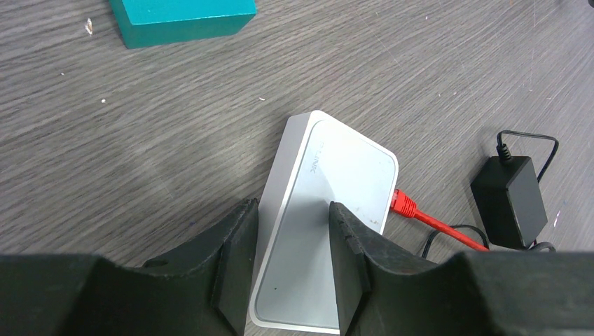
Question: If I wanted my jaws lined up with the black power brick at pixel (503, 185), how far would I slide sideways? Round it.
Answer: 17 cm right

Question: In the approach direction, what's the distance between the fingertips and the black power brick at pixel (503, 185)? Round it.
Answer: around 6 cm

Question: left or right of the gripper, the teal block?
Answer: left

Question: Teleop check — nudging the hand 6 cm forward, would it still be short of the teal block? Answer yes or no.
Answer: no

